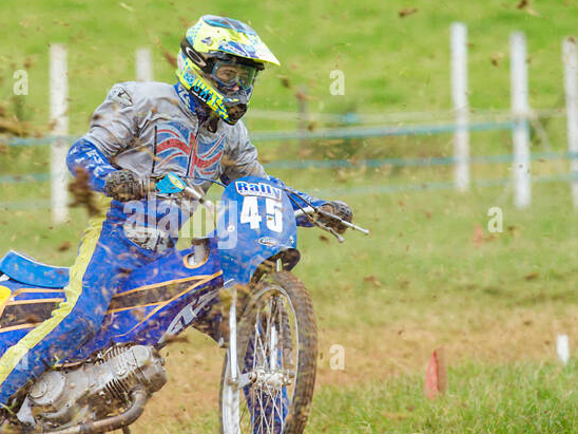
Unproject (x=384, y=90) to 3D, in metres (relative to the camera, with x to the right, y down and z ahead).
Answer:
(1.78, -2.37, 23.78)

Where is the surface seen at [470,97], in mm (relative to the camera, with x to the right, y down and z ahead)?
(3290, -2159, 23145)

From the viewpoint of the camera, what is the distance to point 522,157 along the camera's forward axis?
57.7ft

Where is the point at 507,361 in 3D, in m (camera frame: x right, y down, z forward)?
(1.66, 1.10, 9.60)

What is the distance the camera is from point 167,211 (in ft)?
20.3

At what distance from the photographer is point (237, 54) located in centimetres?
601

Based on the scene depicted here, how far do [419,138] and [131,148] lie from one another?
13.7 metres

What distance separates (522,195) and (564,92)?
4478 millimetres

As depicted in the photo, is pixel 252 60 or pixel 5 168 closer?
pixel 252 60

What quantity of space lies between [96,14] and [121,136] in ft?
62.9

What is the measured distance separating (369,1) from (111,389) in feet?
68.7

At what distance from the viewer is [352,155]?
1825cm

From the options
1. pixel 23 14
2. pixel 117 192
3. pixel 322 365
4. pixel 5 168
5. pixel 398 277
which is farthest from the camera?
pixel 23 14

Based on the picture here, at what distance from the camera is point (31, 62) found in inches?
880

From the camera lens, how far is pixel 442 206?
17.1 meters

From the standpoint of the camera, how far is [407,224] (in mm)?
16054

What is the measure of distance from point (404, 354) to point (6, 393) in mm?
4905

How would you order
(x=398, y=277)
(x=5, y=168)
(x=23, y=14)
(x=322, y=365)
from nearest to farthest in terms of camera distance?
1. (x=322, y=365)
2. (x=398, y=277)
3. (x=5, y=168)
4. (x=23, y=14)

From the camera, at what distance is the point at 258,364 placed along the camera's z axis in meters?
6.17

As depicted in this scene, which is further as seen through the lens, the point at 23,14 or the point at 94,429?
the point at 23,14

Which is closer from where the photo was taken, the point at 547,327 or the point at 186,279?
the point at 186,279

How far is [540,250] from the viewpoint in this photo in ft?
48.2

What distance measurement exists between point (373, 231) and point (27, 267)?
31.5 feet
